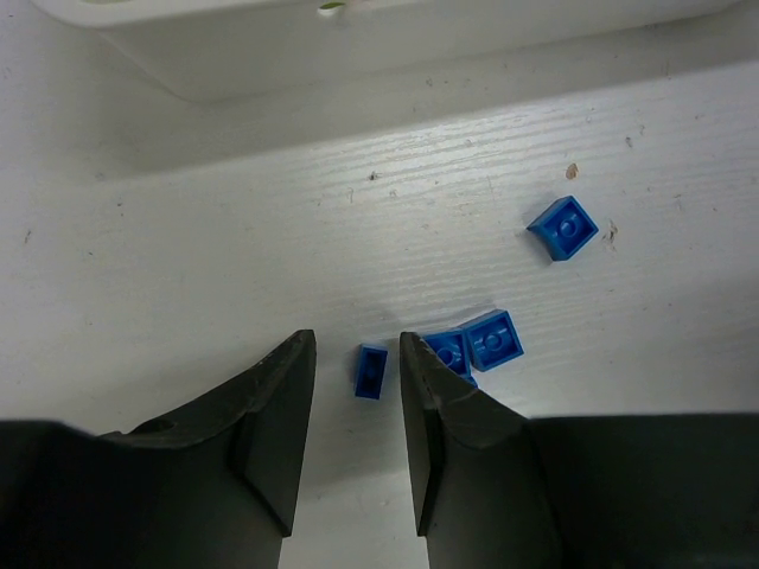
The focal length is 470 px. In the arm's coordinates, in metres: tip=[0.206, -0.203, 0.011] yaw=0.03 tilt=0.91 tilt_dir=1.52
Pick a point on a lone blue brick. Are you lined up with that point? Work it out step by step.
Lone blue brick: at (563, 229)
Going straight down, the gripper lands at: (362, 340)
Offset right in the image: about 0.067 m
Offset up in the image: about 0.037 m
Image right, in the arm's axes = (cos(yaw), sin(yaw)) = (cos(0.03), sin(0.03)) = (1.000, 0.030)
Image up, in the arm's axes = (-sin(yaw), cos(yaw)) = (-0.030, 1.000)
Move = offset right * image right + offset up * image up = 0.067 * (1.000, 0.030) + 0.037 * (-0.030, 1.000) = (0.066, 0.039) m
Goal = tip + move = (0.206, -0.203) + (0.066, 0.039) = (0.272, -0.164) m
Distance to move = sqrt(0.066^2 + 0.039^2) = 0.077 m
Lined up (within 0.02 m)? 0.077 >= 0.02, so no
